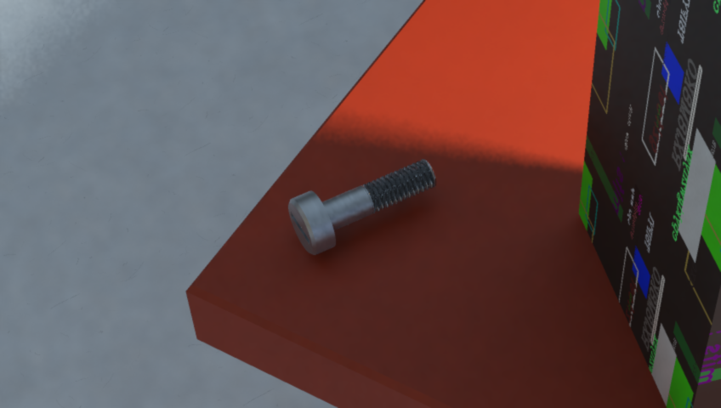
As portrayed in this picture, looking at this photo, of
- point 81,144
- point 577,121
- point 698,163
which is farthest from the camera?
point 81,144

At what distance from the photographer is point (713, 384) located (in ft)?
1.273

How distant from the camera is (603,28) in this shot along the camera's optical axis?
0.399 m

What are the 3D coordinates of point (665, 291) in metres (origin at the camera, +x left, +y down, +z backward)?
(-0.082, 0.023, -0.396)

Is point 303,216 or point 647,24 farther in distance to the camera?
point 303,216

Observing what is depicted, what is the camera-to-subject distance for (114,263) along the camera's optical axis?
50.22 inches

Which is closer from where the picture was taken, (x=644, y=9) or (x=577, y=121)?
(x=644, y=9)

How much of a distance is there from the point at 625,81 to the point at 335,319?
0.117 meters

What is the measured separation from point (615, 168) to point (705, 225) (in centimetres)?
6.5

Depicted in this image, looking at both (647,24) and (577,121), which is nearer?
(647,24)

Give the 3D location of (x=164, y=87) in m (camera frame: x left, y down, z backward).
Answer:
(0.188, -0.111, -1.411)

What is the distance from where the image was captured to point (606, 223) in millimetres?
437

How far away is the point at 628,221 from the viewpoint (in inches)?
16.33

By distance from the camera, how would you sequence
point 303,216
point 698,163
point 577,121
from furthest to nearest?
point 577,121 > point 303,216 > point 698,163

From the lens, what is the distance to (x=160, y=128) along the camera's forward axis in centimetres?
137.7

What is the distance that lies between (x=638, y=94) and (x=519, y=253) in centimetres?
9.0

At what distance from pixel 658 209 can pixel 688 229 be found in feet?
0.067

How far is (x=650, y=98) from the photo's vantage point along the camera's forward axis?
0.374 m

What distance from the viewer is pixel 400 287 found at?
451mm

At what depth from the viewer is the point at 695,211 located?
35.8cm

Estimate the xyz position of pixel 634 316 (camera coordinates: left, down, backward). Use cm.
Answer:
(-8.0, 3.3, -43.0)

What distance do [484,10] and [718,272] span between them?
0.660 ft

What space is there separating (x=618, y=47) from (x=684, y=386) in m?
0.093
